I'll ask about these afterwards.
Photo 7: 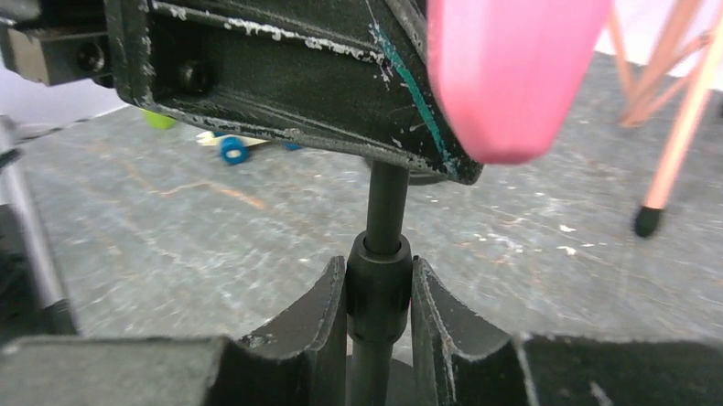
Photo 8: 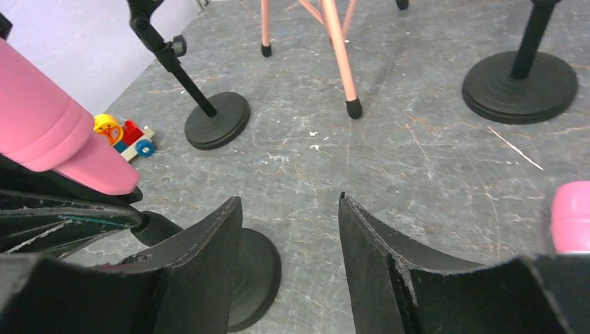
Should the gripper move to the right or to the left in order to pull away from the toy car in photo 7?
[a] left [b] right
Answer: [b] right
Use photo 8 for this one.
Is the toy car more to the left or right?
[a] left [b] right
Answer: [a] left
